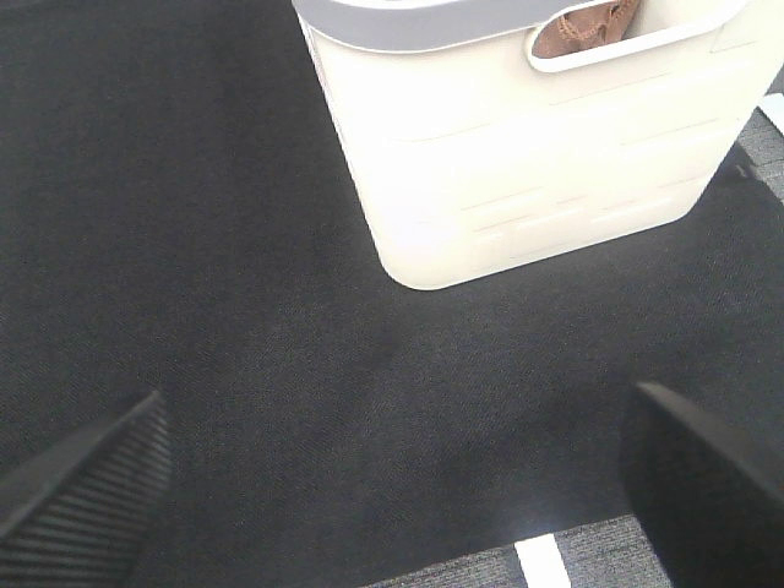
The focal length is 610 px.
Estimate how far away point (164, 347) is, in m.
0.380
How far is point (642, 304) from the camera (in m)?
0.376
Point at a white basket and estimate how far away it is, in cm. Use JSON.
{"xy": [496, 158], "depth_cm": 28.3}
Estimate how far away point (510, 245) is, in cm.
36.0
